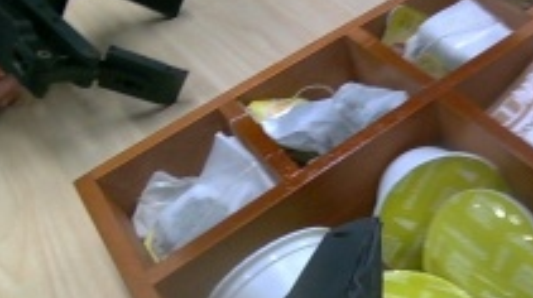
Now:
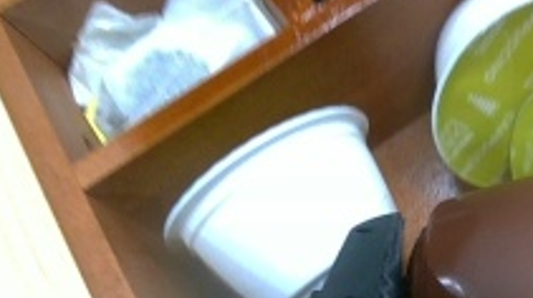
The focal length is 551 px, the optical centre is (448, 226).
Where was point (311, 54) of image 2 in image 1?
[297, 197]
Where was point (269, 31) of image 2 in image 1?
[269, 184]
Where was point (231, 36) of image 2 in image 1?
[244, 189]
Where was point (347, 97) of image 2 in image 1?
[320, 222]
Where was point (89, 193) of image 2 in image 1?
[156, 287]
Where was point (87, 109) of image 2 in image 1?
[145, 239]
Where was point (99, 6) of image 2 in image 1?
[158, 173]
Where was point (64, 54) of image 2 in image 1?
[131, 205]
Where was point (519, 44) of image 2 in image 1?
[424, 186]
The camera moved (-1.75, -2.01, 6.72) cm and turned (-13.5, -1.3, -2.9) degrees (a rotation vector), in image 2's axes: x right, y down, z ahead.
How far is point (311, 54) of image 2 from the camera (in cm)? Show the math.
Same point in image 1: (297, 197)
Lens distortion: small
With the camera's turn undone = (297, 197) rotated by (13.5, 1.3, 2.9) degrees = (309, 56)
Shift in x = 309 - 311 = -2 px, too small to triangulate
Depth ≈ 12.1 cm
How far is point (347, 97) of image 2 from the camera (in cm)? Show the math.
Same point in image 1: (320, 222)
Lens distortion: small
With the camera's turn undone = (320, 222) rotated by (13.5, 1.3, 2.9) degrees = (333, 83)
Shift in x = 333 - 347 = -14 px
Pixels from centre = 333 - 448 = -115 px
Depth = (focal length × move right - pixels from centre × move ahead) / shift = (551 × (-1.75) - (-115) × 6.72) / (-14) = (-964.25 - (-772.8)) / (-14) = -191.45 / (-14) = 13.7 cm
